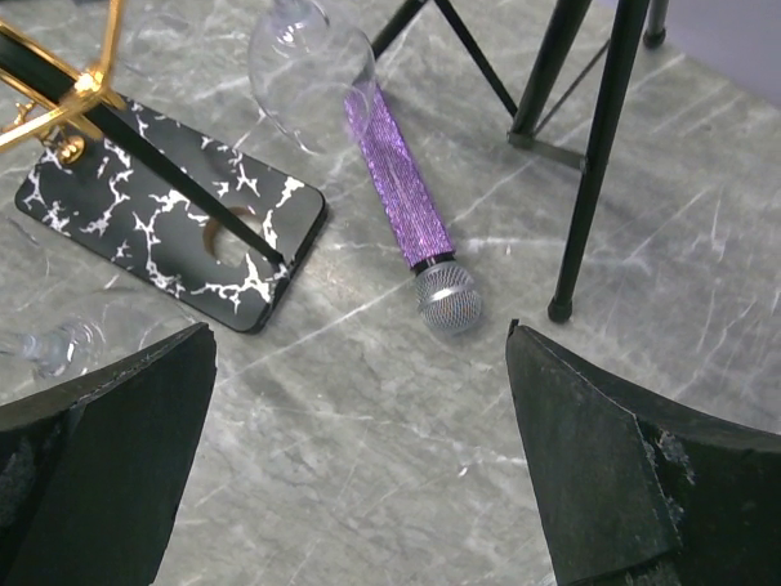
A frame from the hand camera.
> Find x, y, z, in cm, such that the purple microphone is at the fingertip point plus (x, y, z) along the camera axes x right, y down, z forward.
(6.0, 0.4, 23.4)
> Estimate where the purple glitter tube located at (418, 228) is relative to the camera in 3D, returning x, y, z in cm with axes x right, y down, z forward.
(3.2, -3.6, 40.7)
